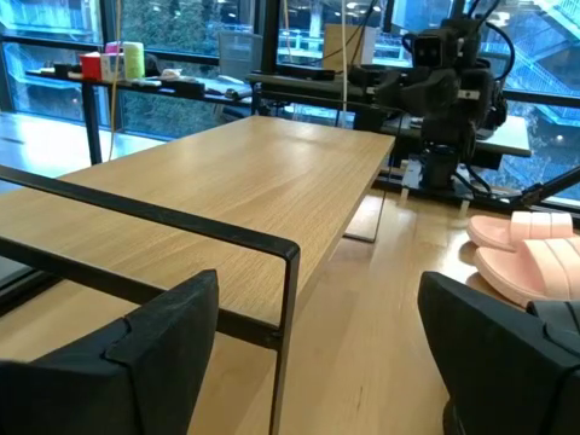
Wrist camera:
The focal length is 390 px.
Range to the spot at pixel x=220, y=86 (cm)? Roughly 222.2 centimetres.
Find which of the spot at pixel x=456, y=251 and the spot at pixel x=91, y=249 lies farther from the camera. The spot at pixel x=456, y=251.
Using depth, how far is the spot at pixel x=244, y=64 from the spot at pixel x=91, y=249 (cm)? Roughly 323.9 centimetres.
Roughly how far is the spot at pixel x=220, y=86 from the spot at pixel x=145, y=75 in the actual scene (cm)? Roughly 46.2 centimetres.
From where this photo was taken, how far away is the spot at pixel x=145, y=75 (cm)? Roughly 227.8 centimetres.
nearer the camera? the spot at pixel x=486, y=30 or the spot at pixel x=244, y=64 The spot at pixel x=486, y=30.
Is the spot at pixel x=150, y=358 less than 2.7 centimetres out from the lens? No.
